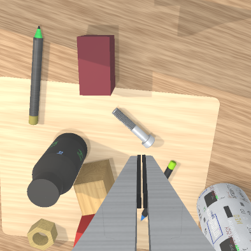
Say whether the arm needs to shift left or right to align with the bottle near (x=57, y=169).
Left.
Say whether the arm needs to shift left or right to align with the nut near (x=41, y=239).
Left.
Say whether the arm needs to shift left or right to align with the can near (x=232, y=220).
Right.
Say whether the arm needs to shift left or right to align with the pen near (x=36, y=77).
Left.
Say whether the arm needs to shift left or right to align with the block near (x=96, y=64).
Left.
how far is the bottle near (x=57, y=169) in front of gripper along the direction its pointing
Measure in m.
Roughly 0.132 meters.
